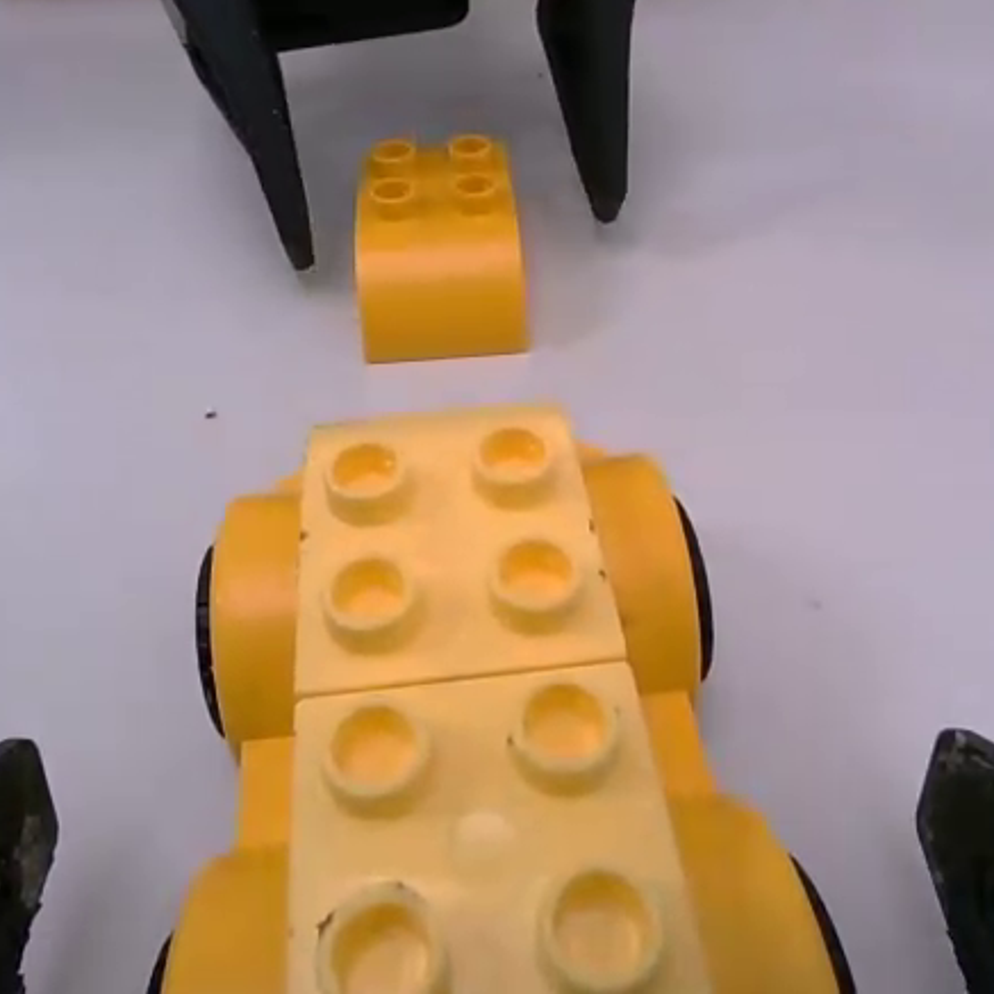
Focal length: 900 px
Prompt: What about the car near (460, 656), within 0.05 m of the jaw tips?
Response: yes

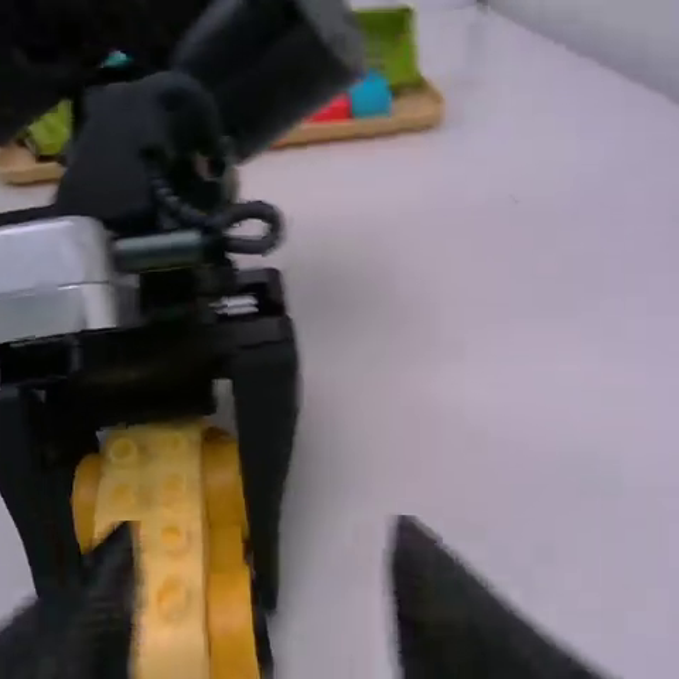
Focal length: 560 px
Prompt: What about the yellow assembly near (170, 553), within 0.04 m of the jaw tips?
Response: no

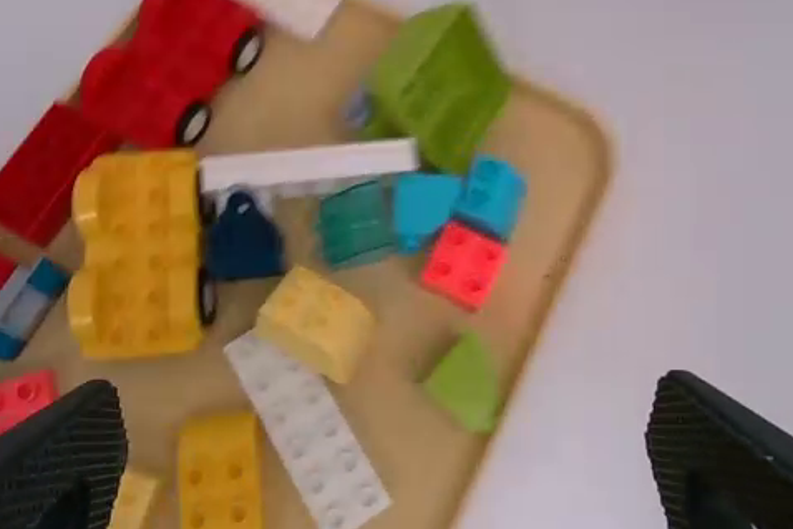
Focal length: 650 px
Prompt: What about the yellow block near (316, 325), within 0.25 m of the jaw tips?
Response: yes

